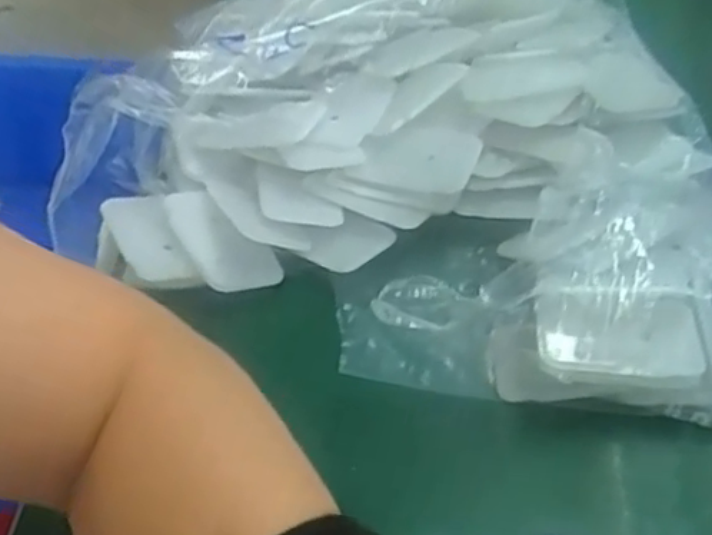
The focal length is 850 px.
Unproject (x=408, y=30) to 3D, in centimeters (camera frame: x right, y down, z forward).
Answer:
(3.0, -13.6, 49.3)

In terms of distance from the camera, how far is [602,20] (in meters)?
0.489

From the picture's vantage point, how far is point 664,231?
40.3cm

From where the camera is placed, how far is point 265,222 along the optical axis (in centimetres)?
42.4

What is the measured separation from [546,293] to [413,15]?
8.10 inches

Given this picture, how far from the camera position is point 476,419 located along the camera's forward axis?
376 millimetres

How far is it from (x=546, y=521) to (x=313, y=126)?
0.230m

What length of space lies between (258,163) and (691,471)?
258mm

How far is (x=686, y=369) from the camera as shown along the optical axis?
348 millimetres

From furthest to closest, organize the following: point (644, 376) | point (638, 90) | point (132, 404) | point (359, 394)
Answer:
point (638, 90), point (359, 394), point (644, 376), point (132, 404)

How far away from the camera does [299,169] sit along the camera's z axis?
445 mm

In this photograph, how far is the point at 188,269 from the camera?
0.425 meters

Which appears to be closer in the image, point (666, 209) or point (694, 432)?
point (694, 432)

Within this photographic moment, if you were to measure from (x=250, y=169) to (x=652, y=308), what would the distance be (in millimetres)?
216

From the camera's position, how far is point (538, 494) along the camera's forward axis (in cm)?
35.7

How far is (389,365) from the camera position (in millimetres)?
392

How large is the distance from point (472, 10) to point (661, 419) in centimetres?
26.1

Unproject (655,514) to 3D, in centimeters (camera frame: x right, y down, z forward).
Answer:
(11.9, 9.8, 33.3)

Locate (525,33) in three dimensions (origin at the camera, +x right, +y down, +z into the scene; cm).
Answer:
(9.5, -13.1, 48.0)

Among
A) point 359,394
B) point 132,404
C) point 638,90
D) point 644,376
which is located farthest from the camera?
point 638,90

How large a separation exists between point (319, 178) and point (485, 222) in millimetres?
88

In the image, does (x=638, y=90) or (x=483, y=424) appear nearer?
(x=483, y=424)
